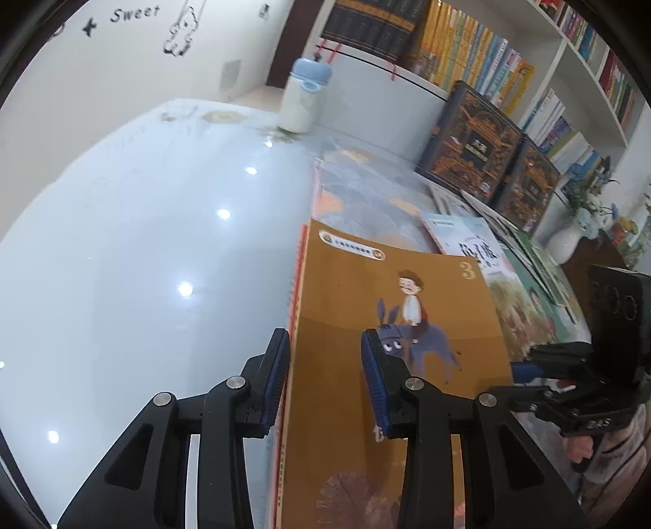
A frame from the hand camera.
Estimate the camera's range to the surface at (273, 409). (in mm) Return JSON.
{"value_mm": 73}
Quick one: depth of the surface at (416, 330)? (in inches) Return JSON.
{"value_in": 6.1}
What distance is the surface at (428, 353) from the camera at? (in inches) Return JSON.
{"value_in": 5.8}
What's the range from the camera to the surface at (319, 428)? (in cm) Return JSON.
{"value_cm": 10.0}
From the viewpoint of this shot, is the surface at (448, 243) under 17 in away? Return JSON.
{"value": true}
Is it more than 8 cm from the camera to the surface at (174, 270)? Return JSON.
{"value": true}
